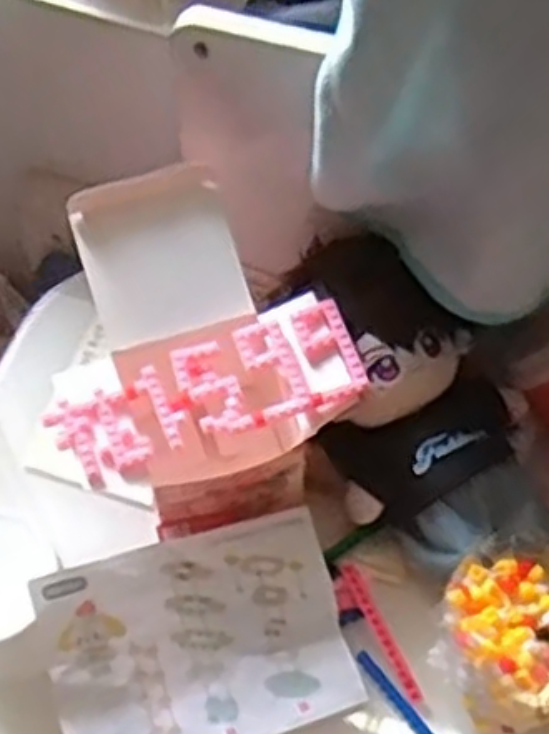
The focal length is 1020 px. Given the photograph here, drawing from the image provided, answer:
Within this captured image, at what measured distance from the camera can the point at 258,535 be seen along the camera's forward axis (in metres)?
0.58

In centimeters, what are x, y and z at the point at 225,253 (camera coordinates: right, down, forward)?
(-2.9, -6.7, 62.3)

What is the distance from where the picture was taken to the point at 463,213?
55.2 centimetres

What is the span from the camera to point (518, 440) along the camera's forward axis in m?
0.64

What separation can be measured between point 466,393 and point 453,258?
0.10 meters

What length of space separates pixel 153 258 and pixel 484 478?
23.9 cm

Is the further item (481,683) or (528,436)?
(528,436)

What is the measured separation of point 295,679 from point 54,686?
0.14 m

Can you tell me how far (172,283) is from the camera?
61.8 cm

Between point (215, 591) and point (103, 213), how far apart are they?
0.23m

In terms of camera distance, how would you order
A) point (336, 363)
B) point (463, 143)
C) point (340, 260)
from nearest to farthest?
1. point (463, 143)
2. point (336, 363)
3. point (340, 260)

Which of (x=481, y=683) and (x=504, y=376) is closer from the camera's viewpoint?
(x=481, y=683)

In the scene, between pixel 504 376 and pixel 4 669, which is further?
pixel 504 376

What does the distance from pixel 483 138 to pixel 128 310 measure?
0.737 feet

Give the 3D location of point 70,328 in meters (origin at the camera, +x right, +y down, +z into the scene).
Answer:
(-0.139, -0.026, 0.705)

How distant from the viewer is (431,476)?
23.65 inches

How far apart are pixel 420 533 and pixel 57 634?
217mm

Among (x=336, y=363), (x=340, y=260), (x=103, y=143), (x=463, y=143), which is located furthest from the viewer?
(x=103, y=143)

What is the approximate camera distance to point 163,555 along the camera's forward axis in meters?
0.57

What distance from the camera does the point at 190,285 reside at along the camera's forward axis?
61.9 cm

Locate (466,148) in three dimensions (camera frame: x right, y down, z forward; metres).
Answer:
(0.097, -0.109, 0.527)

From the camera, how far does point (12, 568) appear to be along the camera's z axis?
1.761ft

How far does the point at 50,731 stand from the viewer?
0.54m
